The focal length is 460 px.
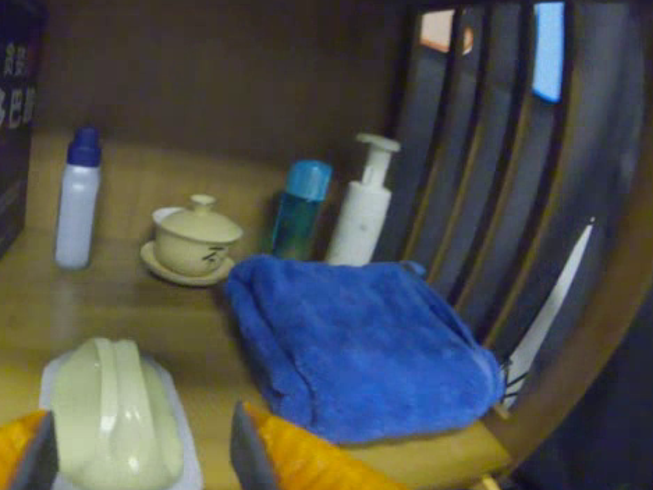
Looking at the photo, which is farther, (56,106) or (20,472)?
(56,106)

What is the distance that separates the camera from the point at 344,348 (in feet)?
0.845

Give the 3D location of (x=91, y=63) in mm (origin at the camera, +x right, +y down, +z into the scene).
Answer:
(-212, -207, 366)

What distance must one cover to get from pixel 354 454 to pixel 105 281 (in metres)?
0.252

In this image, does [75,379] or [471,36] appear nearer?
[75,379]

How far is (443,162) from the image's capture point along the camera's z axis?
414mm

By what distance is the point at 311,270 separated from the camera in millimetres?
348

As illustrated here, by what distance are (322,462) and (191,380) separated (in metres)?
0.171

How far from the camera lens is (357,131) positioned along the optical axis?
50.2cm

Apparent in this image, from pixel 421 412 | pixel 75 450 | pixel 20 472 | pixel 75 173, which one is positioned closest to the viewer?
pixel 20 472

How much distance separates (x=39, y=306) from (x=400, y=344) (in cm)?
25.2

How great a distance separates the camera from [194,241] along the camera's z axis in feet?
1.156

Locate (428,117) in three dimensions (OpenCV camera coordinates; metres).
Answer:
(0.116, -0.147, 0.459)

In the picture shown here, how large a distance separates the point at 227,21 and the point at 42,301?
35.3cm

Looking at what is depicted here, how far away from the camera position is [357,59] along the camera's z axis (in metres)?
0.470

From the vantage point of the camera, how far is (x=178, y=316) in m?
0.330

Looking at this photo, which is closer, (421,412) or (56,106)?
(421,412)

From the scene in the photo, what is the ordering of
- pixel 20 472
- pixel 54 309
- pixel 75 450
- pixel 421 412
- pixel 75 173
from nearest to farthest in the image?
1. pixel 20 472
2. pixel 75 450
3. pixel 421 412
4. pixel 54 309
5. pixel 75 173

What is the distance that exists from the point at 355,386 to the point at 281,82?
35.4cm

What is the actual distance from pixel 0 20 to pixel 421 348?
1.249 ft

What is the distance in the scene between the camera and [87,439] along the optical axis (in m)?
0.142

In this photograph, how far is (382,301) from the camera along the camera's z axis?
347 millimetres

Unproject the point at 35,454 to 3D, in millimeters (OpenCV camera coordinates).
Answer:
(-72, 67, 92)
